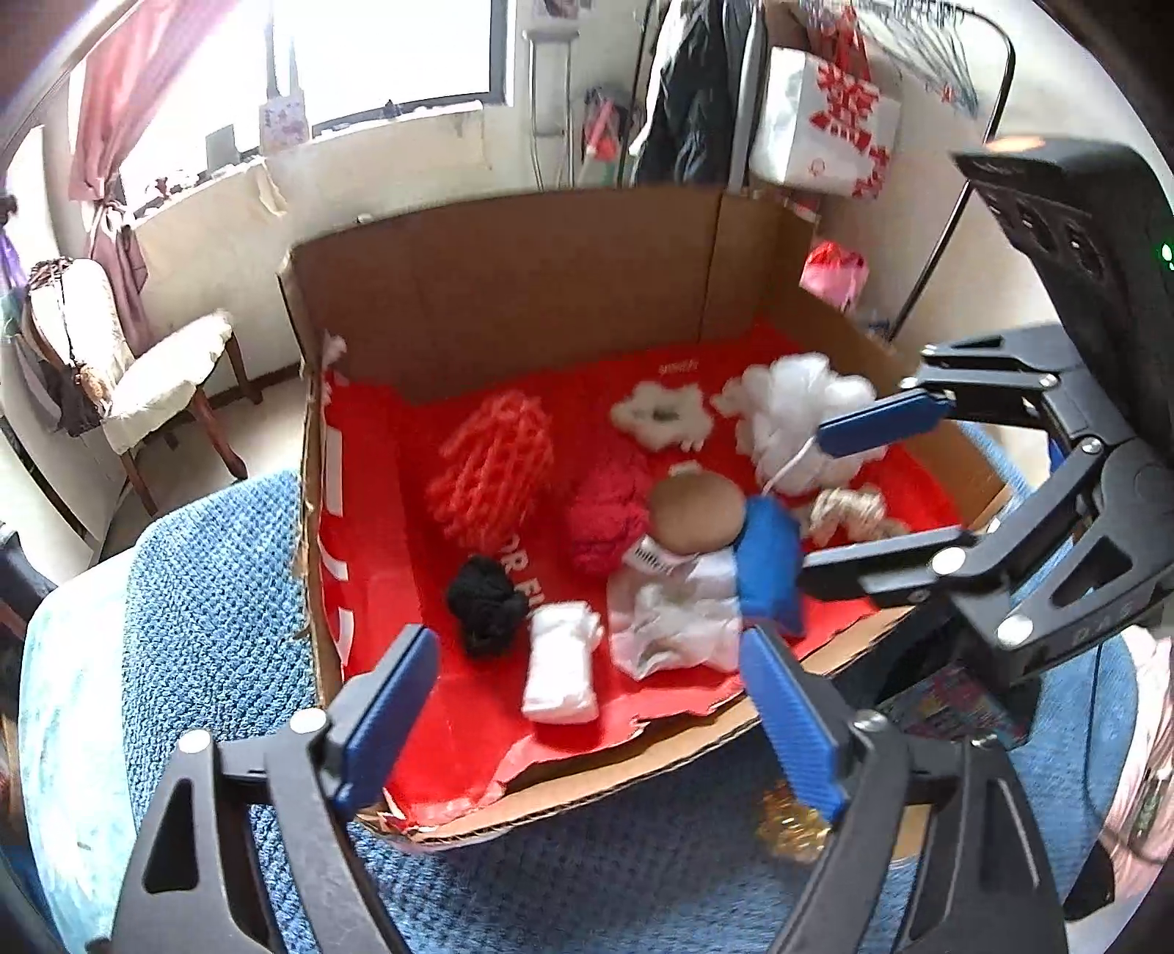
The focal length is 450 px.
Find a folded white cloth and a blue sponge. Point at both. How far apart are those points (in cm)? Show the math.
Folded white cloth: pixel (562, 661), depth ≈ 16.0 cm
Blue sponge: pixel (767, 566), depth ≈ 19.3 cm
Offset across the image ≈ 9.7 cm
Depth offset = 19.3 − 16.0 = 3.3 cm
Total distance = √(offset across the image² + depth offset²) = √(9.7² + 3.3²) = 10.2 cm
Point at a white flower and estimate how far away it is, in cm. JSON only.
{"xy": [661, 415], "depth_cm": 26.6}
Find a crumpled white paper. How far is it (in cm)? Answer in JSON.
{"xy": [676, 610], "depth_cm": 18.2}
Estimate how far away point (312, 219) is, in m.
1.050
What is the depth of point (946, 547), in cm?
10.7
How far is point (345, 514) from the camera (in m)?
0.184
